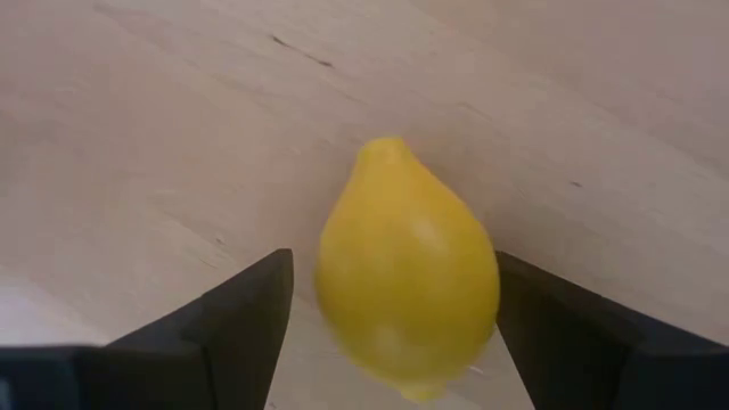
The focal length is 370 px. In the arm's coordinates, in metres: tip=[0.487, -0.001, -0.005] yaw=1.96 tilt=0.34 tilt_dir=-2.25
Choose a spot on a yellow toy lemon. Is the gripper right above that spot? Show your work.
Yellow toy lemon: at (407, 265)
Where the gripper would land: (399, 264)
Offset right in the picture ≈ 0.004 m
Offset up in the picture ≈ 0.007 m
Picture right, in the arm's axes = (cos(yaw), sin(yaw)) = (cos(1.96), sin(1.96)) = (-0.379, 0.925)
Picture up, in the arm's axes = (-sin(yaw), cos(yaw)) = (-0.925, -0.379)
Move = offset right * picture right + offset up * picture up = 0.004 * (-0.379, 0.925) + 0.007 * (-0.925, -0.379) = (-0.008, 0.001) m
Target = tip + move = (0.487, -0.001) + (-0.008, 0.001) = (0.479, 0.000) m
Length of the move = sqrt((-0.008)^2 + 0.001^2) = 0.008 m
Lined up (within 0.02 m)? 0.008 < 0.02, so yes
